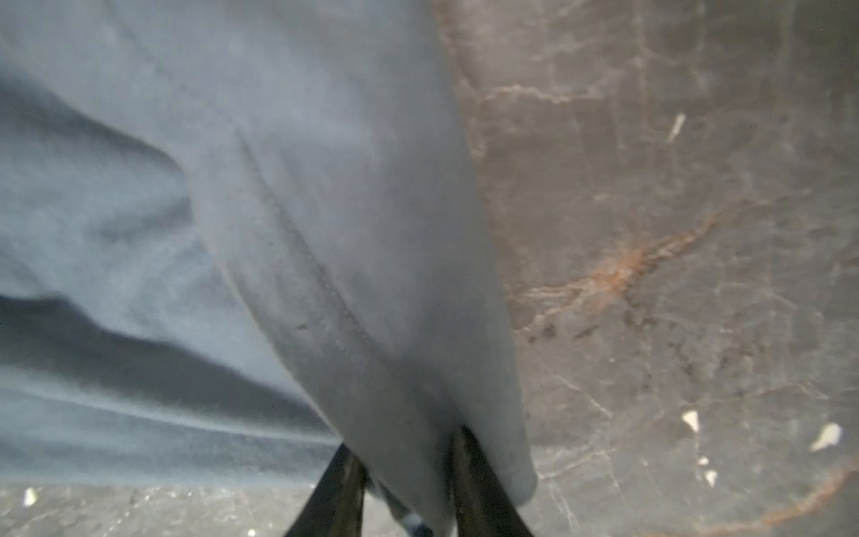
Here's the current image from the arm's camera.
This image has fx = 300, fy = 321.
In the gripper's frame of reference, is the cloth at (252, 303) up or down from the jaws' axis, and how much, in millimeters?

up by 43 millimeters

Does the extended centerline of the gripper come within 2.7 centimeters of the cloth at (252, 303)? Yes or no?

no

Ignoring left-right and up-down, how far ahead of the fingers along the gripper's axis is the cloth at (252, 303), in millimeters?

~7 millimeters

